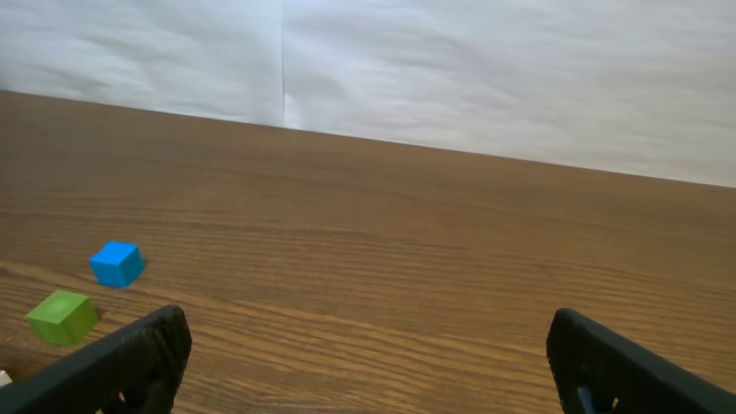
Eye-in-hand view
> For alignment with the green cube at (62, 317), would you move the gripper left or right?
left
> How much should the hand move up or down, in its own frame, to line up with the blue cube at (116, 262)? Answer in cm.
11.2 down
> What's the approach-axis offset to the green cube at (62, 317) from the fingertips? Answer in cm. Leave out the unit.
11.5
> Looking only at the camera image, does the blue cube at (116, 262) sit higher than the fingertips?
yes
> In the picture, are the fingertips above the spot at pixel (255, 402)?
yes
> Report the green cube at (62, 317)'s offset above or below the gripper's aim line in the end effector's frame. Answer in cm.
11.3 down
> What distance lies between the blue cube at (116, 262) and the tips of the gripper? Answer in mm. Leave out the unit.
299
